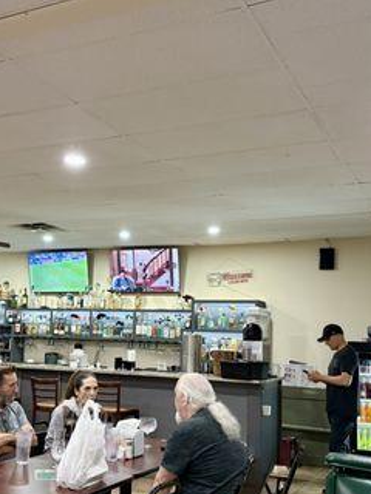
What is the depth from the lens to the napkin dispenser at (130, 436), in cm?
392.6
